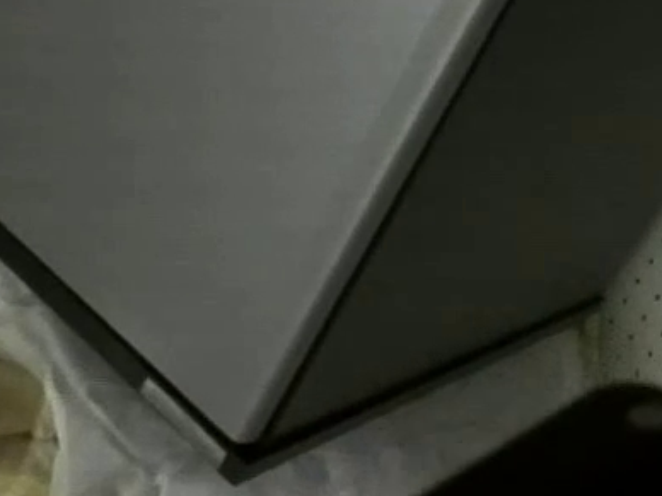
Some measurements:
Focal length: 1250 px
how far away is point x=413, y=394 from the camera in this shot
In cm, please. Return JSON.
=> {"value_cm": 92.1}
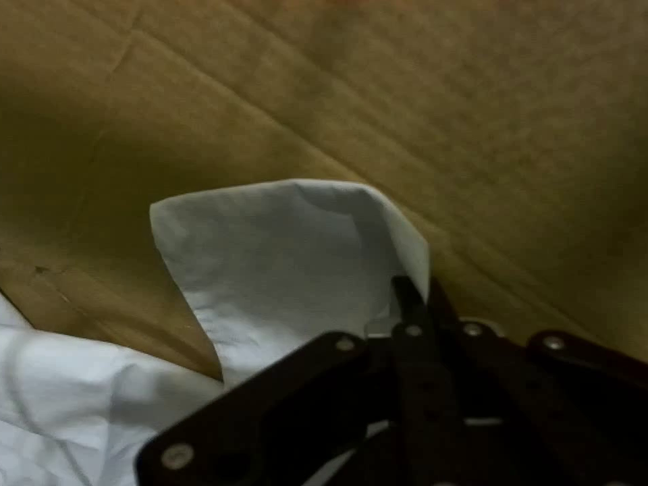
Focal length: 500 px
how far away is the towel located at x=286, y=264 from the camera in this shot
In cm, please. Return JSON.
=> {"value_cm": 20.4}
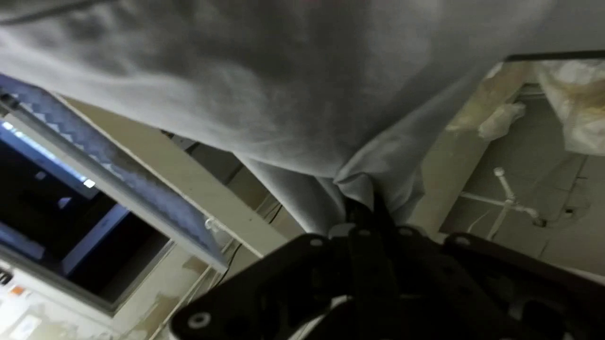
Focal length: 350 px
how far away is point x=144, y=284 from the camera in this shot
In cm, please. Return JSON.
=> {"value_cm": 229.6}
